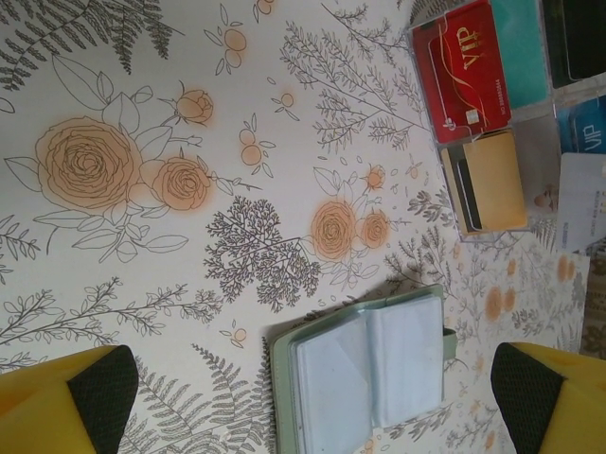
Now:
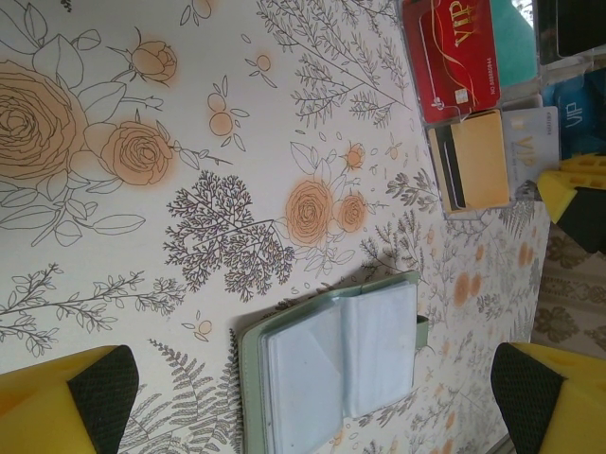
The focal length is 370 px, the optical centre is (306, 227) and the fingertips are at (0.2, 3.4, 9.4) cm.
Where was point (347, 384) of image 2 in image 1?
[376, 394]
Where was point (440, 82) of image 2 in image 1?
[451, 104]
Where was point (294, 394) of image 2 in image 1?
[323, 400]
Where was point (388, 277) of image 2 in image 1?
[413, 291]
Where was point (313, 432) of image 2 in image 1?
[343, 439]
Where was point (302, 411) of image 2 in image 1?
[331, 418]
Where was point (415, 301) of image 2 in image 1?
[440, 314]
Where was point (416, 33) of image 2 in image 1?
[426, 59]
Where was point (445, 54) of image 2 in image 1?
[455, 77]
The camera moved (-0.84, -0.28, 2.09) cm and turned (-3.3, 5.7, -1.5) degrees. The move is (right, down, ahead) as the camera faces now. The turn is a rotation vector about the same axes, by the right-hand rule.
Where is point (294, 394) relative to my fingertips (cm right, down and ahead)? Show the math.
Match in image 1: (323, 400)
Lens distortion: small
Corrected for the turn = (323, 400) rotated by (3.3, -5.7, 1.5) degrees = (282, 375)
Disparity in y = 375 − 394 = -19 px
Pixels from centre = 375 − 227 = 148 px
Depth = (focal length × move down − pixels from centre × move ahead) / disparity = (370 × (-0.28) − 148 × 2.09) / (-19) = (-103.6 − 309.32) / (-19) = -412.92 / (-19) = 21.7 cm
Right of the camera = (x − centre x) × depth / focal length = (294 − 306) × 21.7 / 370 = -0.7 cm
Down from the camera = (y − centre y) × depth / focal length = (394 − 227) × 21.7 / 370 = 9.8 cm
Offset = (right, down, depth) − fingertips = (-0.7, 9.8, 21.7) − (0.2, 3.4, 9.4) = (-0.9, 6.4, 12.3) cm
Between the fingers? no
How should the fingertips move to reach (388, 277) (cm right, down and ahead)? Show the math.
Match in image 1: (413, 291)
Lens distortion: small
Corrected for the turn = (413, 291) rotated by (3.3, -5.7, 1.5) degrees = (372, 270)
Disparity in x = 372 − 388 = -16 px
Pixels from centre = 372 − 306 = 66 px
Depth = (focal length × move right − pixels from centre × move ahead) / disparity = (370 × (-0.84) − 66 × 2.09) / (-16) = (-310.8 − 137.94) / (-16) = -448.74 / (-16) = 28.0 cm
Right of the camera = (x − centre x) × depth / focal length = (388 − 306) × 28.0 / 370 = 6.2 cm
Down from the camera = (y − centre y) × depth / focal length = (277 − 227) × 28.0 / 370 = 3.8 cm
Offset = (right, down, depth) − fingertips = (6.2, 3.8, 28.0) − (0.2, 3.4, 9.4) = (6.0, 0.4, 18.6) cm
Between the fingers? no
